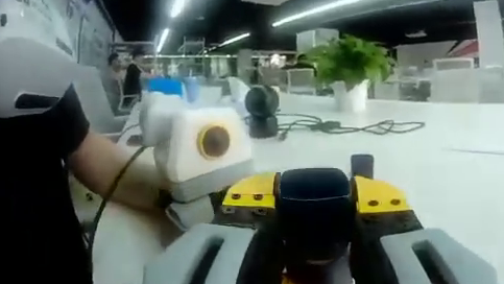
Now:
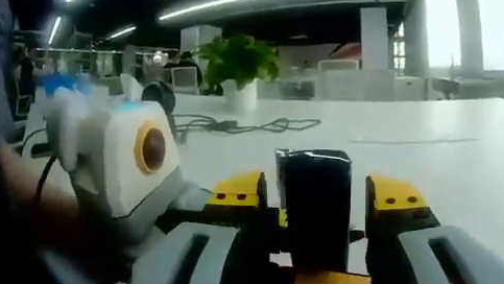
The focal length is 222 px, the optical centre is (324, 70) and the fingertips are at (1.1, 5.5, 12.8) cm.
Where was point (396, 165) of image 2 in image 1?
[481, 178]
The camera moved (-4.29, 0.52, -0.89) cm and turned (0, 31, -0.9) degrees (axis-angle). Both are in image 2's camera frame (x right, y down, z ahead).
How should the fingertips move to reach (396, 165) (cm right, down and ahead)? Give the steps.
In image 1: (481, 178)
Lens distortion: too large to triangulate
Depth: about 32.9 cm
Right of the camera: about 11.9 cm
Down from the camera: about 15.8 cm
From the fingertips = (right, down, depth) - fingertips = (11.9, 15.8, 32.9) - (1.1, 5.5, 12.8) = (10.8, 10.3, 20.1) cm
Would closing now pinch that exact spot? no
